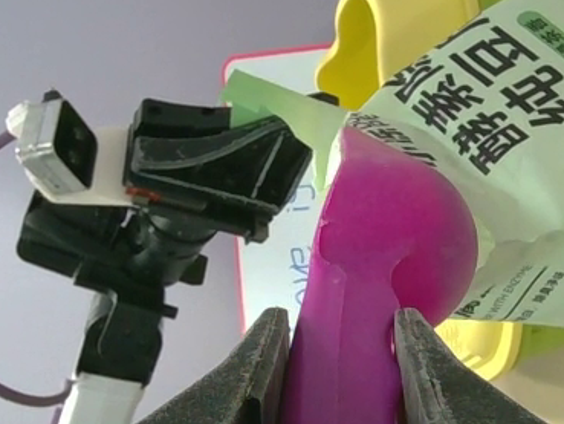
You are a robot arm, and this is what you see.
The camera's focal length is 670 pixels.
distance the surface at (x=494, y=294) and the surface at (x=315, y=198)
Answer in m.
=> 0.610 metres
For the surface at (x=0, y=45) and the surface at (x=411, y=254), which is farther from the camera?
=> The surface at (x=0, y=45)
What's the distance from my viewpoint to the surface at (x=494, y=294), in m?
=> 0.254 metres
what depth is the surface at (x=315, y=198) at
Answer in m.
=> 0.860 metres
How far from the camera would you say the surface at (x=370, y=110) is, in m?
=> 0.266 metres
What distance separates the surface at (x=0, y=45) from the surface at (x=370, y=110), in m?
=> 0.893 metres
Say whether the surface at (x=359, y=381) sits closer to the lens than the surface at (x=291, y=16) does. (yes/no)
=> Yes
